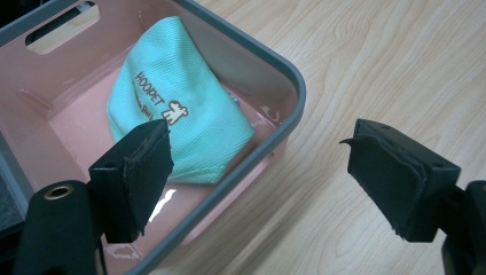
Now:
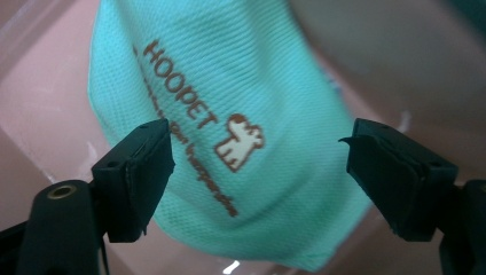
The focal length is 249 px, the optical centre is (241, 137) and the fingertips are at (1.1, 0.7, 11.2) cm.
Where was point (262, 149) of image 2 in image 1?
[187, 116]
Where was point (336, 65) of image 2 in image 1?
[236, 91]
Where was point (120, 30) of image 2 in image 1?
[127, 75]
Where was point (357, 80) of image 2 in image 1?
[246, 95]
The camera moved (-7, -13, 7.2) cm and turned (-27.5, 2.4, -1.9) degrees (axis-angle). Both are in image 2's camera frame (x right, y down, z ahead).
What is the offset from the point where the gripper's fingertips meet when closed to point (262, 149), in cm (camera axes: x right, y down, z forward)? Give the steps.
Same point in image 1: (187, 116)
Lens distortion: small
With the camera's turn undone = (187, 116) rotated by (27.5, -2.4, 1.9) degrees = (168, -24)
Disparity in y = -24 − 149 = -173 px
Pixels from centre = -24 − 137 = -161 px
Depth = (focal length × move down − pixels from centre × move ahead) / disparity = (249 × (-13) − (-161) × 7.2) / (-173) = (-3237 − (-1159.2)) / (-173) = -2077.8 / (-173) = 12.0 cm
Right of the camera = (x − centre x) × depth / focal length = (262 − 241) × 12.0 / 249 = 1.0 cm
Down from the camera = (y − centre y) × depth / focal length = (149 − 137) × 12.0 / 249 = 0.6 cm
From the fingertips = (right, down, depth) − fingertips = (1.0, 0.6, 12.0) − (1.1, 0.7, 11.2) = (-0.1, -0.1, 0.8) cm
Between the fingers? maybe
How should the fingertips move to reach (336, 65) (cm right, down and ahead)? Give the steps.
Same point in image 1: (236, 91)
Lens distortion: small
With the camera's turn undone = (236, 91) rotated by (27.5, -2.4, 1.9) degrees = (227, -58)
Disparity in y = -58 − 65 = -123 px
Pixels from centre = -58 − 137 = -195 px
Depth = (focal length × move down − pixels from centre × move ahead) / disparity = (249 × (-13) − (-195) × 7.2) / (-123) = (-3237 − (-1404)) / (-123) = -1833 / (-123) = 14.9 cm
Right of the camera = (x − centre x) × depth / focal length = (336 − 241) × 14.9 / 249 = 5.7 cm
Down from the camera = (y − centre y) × depth / focal length = (65 − 137) × 14.9 / 249 = -4.3 cm
From the fingertips = (right, down, depth) − fingertips = (5.7, -4.3, 14.9) − (1.1, 0.7, 11.2) = (4.6, -5.0, 3.7) cm
Between the fingers? no
